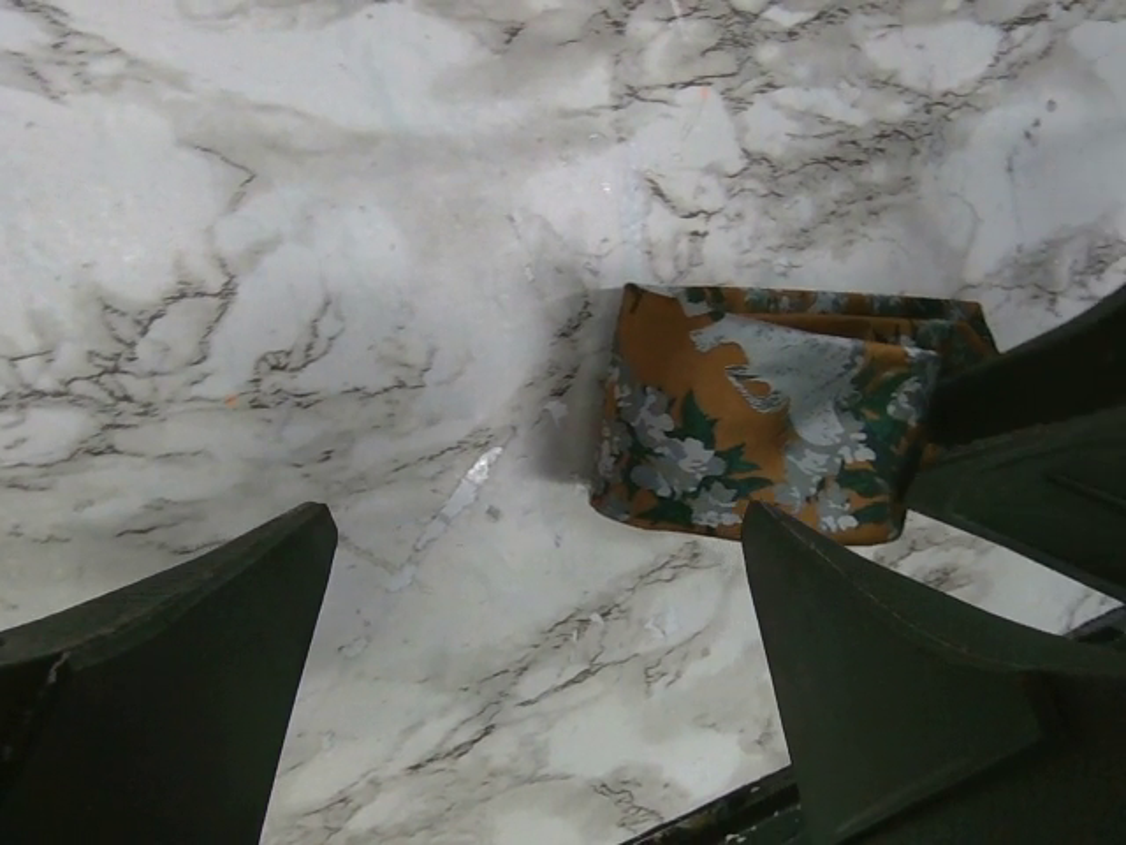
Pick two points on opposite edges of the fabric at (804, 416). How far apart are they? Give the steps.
True span: about 9.3 cm
Endpoints: (605, 406), (923, 422)
Apparent span = sqrt((923 - 605)^2 + (422 - 406)^2) = 318 px
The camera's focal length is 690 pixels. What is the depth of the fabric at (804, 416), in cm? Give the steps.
Depth = focal length * true span / apparent span = 690 * 9.3 / 318 = 20.2 cm
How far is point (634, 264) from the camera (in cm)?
22.5
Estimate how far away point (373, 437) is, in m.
0.20
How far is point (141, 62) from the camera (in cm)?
16.0
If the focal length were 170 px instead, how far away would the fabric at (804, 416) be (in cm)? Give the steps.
Depth = focal length * true span / apparent span = 170 * 9.3 / 318 = 5.0 cm
